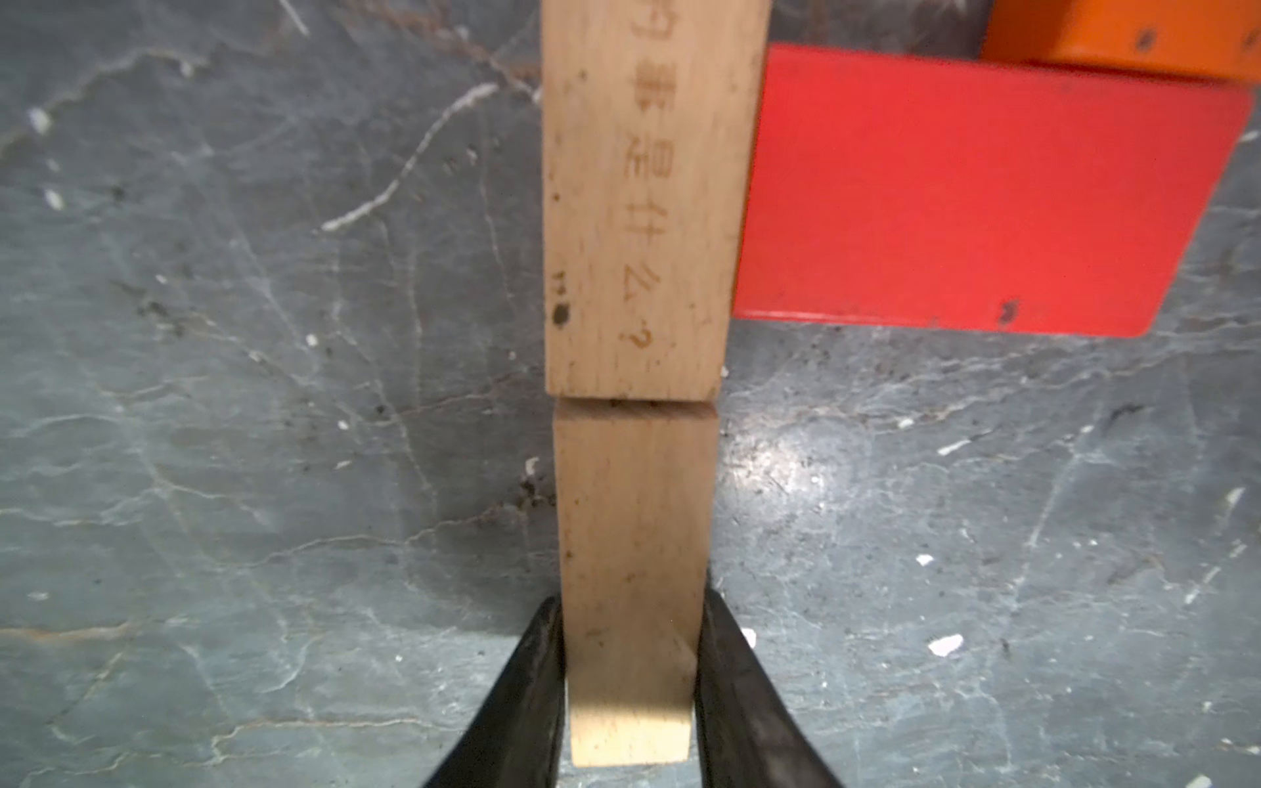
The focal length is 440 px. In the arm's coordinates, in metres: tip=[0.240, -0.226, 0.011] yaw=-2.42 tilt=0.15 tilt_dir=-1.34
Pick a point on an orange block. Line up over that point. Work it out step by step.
Orange block: at (1105, 28)
Going straight down, the gripper lands at: (629, 626)
Error right in the picture ≈ 0.053 m
Error up in the picture ≈ 0.096 m
Picture right, in the arm's axes = (cos(yaw), sin(yaw)) = (cos(-2.42), sin(-2.42)) = (-0.751, -0.661)
Picture up, in the arm's axes = (-sin(yaw), cos(yaw)) = (0.661, -0.751)
Move = error right × picture right + error up × picture up = 0.053 × (-0.751, -0.661) + 0.096 × (0.661, -0.751) = (0.024, -0.107) m
Target = tip + move = (0.240, -0.226) + (0.024, -0.107) = (0.264, -0.333) m
Length of the move = √(0.024² + (-0.107)²) = 0.110 m
Lined up to begin with (within 0.02 m)? 0.110 ≥ 0.02, so no
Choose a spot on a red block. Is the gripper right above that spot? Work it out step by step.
Red block: at (965, 195)
Going straight down, the gripper lands at: (629, 626)
Error right in the picture ≈ 0.041 m
Error up in the picture ≈ 0.080 m
Picture right, in the arm's axes = (cos(yaw), sin(yaw)) = (cos(-2.42), sin(-2.42)) = (-0.751, -0.661)
Picture up, in the arm's axes = (-sin(yaw), cos(yaw)) = (0.661, -0.751)
Move = error right × picture right + error up × picture up = 0.041 × (-0.751, -0.661) + 0.080 × (0.661, -0.751) = (0.022, -0.087) m
Target = tip + move = (0.240, -0.226) + (0.022, -0.087) = (0.262, -0.313) m
Length of the move = √(0.022² + (-0.087)²) = 0.090 m
Lined up (within 0.02 m)? 0.090 ≥ 0.02, so no
